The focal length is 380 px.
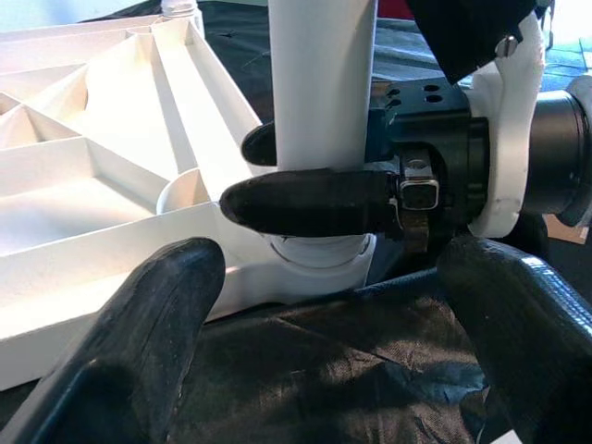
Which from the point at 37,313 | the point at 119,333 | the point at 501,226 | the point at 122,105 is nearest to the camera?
the point at 119,333

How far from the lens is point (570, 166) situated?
119 millimetres

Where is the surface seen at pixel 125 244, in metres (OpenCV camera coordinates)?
(-0.074, 0.010, 0.161)

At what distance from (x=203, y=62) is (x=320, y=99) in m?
0.28

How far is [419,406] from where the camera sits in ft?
0.45

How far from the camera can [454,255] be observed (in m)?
0.09

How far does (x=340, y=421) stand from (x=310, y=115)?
0.344 ft

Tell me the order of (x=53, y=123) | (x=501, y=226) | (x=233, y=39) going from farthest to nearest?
(x=233, y=39) → (x=53, y=123) → (x=501, y=226)

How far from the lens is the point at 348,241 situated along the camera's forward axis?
0.476 ft

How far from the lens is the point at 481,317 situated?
7.9 cm

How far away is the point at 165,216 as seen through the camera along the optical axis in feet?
0.54

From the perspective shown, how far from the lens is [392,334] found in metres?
0.15

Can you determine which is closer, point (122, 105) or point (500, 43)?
point (500, 43)

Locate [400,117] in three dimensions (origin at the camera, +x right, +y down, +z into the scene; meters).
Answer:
(0.033, -0.033, 0.121)

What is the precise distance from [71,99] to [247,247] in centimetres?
22.5

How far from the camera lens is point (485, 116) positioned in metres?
0.11

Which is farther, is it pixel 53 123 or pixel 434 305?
pixel 53 123

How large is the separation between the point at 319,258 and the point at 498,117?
7.8cm

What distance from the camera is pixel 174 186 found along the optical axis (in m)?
0.18

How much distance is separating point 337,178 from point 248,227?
35mm

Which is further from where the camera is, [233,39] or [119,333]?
[233,39]

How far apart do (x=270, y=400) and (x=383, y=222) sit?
3.00 inches

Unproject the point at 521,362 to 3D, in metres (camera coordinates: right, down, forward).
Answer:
(0.040, 0.025, 0.067)
